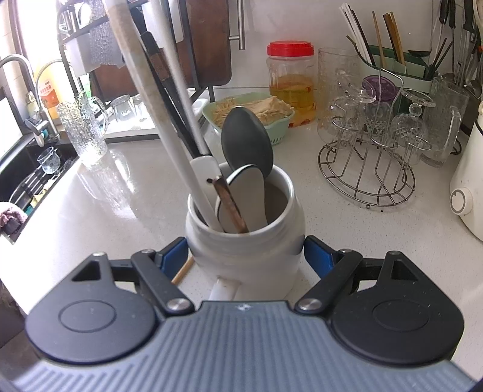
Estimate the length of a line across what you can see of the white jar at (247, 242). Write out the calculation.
Actual size ≈ 6.6 cm
Edges: (196, 261), (304, 222)
Size in pixels = √((304 - 196)² + (261 - 222)²) = 115 px
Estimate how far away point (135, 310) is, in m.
0.048
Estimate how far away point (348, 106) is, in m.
0.278
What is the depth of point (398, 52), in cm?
28.8
